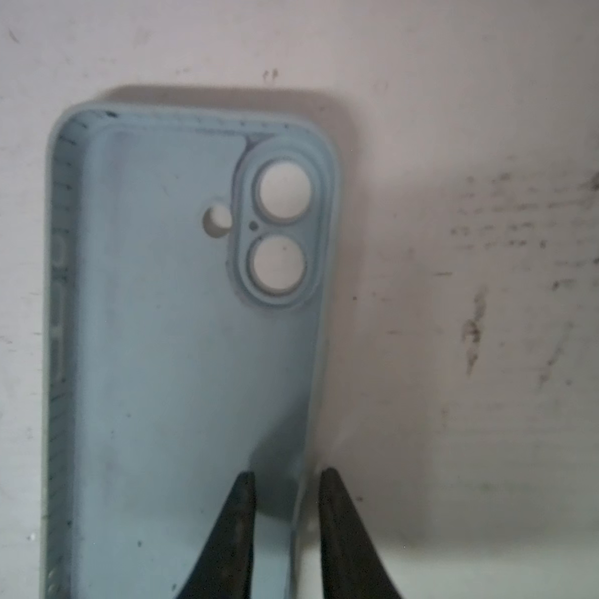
Query: Is the grey-blue case at [184, 358] inside 10 cm of the manipulator's finger tips?
Result: Yep.
